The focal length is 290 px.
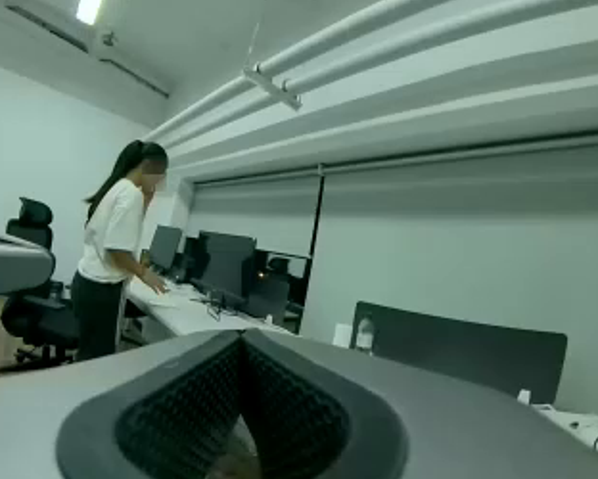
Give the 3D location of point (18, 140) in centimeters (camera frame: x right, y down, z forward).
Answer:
(-308.1, -99.3, 219.1)

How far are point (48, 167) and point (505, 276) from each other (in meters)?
4.042

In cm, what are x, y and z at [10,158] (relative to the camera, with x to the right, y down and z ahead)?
(-310.9, -77.8, 214.8)

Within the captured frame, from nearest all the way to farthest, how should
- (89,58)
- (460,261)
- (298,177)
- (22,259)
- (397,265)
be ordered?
(22,259) < (460,261) < (397,265) < (298,177) < (89,58)

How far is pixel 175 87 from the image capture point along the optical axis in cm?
348.1

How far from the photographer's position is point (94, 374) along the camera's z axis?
0.220 feet

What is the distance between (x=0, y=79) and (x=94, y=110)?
1.223 m

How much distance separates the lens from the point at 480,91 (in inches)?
45.04

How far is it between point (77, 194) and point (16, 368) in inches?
84.68

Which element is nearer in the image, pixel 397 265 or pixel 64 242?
pixel 397 265

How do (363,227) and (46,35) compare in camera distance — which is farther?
(46,35)

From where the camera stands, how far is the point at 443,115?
1.223 metres

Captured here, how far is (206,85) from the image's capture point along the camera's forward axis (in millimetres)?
2830

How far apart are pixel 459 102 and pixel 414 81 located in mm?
225

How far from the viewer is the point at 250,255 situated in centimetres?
158.3

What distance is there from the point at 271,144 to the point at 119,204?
1.215 meters

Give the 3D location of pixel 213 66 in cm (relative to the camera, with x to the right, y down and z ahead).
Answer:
(-92.1, -194.3, 279.8)

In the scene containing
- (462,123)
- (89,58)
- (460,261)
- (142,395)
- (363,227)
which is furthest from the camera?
(89,58)

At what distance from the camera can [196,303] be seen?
5.638ft

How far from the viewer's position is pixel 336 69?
1226 mm

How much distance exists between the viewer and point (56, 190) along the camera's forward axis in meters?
2.589

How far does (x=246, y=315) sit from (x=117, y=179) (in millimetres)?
1064

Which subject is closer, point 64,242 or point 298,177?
point 298,177
